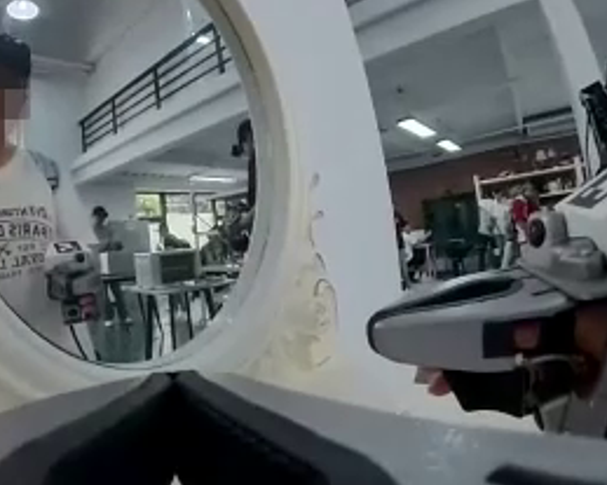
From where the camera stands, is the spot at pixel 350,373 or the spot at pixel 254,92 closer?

the spot at pixel 254,92

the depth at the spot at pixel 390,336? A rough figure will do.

21 centimetres

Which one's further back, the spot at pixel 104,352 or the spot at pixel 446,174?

the spot at pixel 446,174

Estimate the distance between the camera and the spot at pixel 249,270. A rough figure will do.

50 centimetres

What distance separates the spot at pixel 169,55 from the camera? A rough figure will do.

42 centimetres

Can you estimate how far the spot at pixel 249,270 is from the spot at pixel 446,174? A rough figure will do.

687 centimetres

